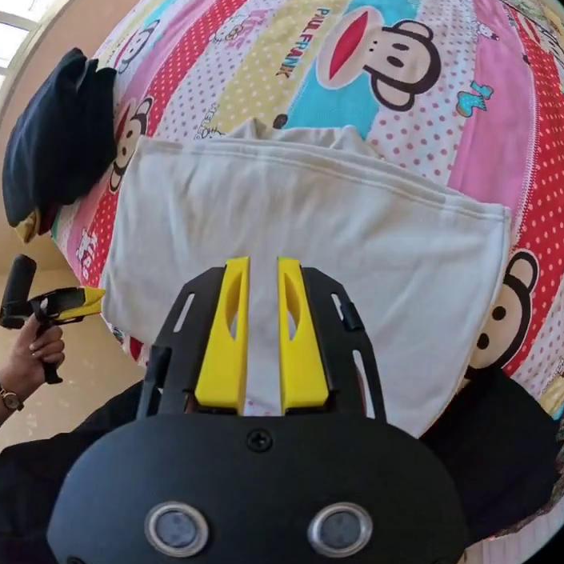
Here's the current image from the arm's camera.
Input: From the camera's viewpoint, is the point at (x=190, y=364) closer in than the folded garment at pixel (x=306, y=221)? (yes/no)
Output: Yes.
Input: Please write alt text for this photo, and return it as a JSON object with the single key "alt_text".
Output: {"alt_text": "A black and yellow gripper in front of a white cloth item laid on colorful cartoon-monkey bedding, with a hand holding another gripper at the left."}
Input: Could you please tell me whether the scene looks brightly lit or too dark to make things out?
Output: The scene is well lit, and things in it are easy to make out.
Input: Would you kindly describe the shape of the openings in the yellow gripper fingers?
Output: The openings are elongated, narrow slots with a curved edge.
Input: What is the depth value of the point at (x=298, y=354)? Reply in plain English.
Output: Along the camera's viewing axis, the point at (x=298, y=354) is 0.075 m out.
